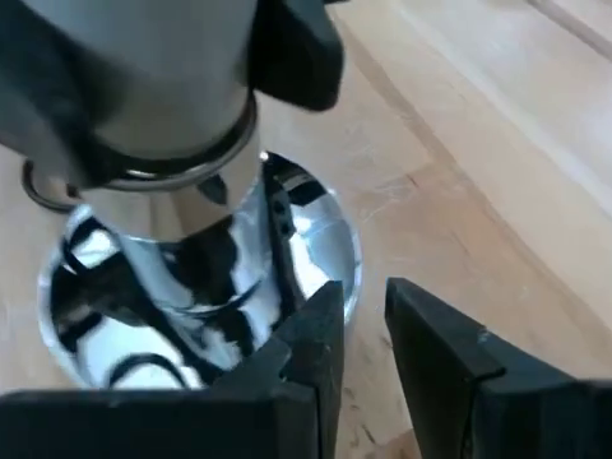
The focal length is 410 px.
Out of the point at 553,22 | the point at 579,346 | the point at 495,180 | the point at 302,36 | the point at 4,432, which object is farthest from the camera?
the point at 553,22

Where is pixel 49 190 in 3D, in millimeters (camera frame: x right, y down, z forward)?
(-110, -17, 186)

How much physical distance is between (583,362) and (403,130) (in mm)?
117

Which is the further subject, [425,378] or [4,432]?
[425,378]

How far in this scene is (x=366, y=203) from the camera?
17.1cm

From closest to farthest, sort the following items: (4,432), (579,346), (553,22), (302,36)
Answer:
(4,432), (302,36), (579,346), (553,22)

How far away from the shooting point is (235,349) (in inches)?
5.43

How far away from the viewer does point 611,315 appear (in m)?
0.137

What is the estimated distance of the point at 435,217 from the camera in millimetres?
164

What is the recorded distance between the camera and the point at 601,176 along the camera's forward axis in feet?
0.548

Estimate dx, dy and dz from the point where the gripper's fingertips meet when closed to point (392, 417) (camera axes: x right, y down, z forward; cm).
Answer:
(0.8, 3.9, 1.8)

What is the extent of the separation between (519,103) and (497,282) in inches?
3.82

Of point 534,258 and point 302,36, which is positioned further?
point 534,258

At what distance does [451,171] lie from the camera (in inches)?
6.90

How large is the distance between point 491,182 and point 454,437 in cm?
12.7

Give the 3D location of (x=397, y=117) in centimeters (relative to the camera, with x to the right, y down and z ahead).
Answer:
(4.3, -5.3, 19.5)

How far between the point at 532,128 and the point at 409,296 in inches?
5.41

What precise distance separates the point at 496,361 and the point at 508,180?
0.422 feet

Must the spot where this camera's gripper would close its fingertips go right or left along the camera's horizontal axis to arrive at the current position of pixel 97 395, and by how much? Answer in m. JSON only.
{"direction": "left", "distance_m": 0.036}

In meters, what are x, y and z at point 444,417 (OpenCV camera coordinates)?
(0.025, 0.034, 0.074)

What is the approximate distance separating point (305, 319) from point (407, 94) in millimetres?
156

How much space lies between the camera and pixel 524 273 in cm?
14.8

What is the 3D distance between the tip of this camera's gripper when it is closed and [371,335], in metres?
0.038

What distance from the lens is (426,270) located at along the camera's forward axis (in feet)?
0.499

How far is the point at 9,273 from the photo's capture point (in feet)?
0.546

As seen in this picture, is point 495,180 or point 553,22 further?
point 553,22

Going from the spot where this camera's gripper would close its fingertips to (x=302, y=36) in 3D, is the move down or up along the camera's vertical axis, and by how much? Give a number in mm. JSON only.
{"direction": "up", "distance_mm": 56}
